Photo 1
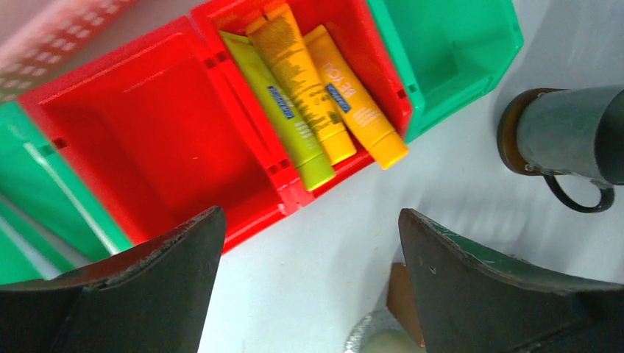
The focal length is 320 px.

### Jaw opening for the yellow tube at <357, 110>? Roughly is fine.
Best guess: 31 mm.

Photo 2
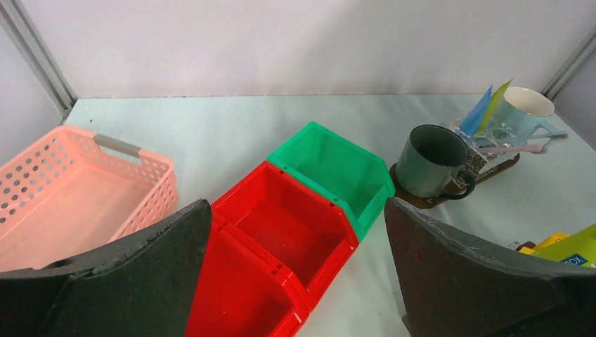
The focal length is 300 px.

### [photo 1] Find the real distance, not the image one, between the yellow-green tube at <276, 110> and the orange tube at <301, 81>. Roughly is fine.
That's roughly 38 mm.

